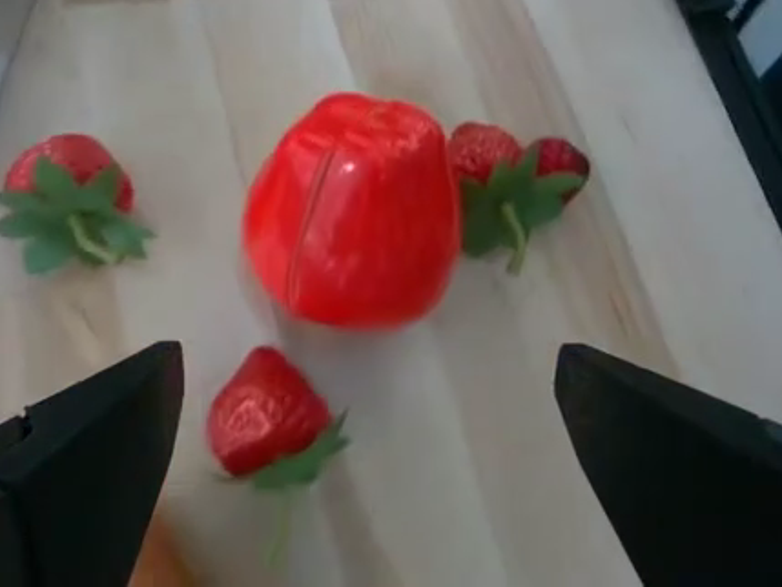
<question>To open up space between the gripper and the smaller strawberry at (270, 414), which way should the gripper move sideways?
[a] right [b] left</question>
<answer>a</answer>
<question>robot gripper, avoid the smaller strawberry at (270, 414): which vertical image direction?
[a] down [b] up</question>
<answer>b</answer>
<question>In camera terms, the target is the big red fruit at (350, 206): what left/right, up/down and forward/back move should the smaller strawberry at (270, 414) make to get there?
[a] right: 0.02 metres, down: 0.05 metres and back: 0.01 metres [b] right: 0.02 metres, up: 0.05 metres and back: 0.01 metres</question>
<answer>b</answer>
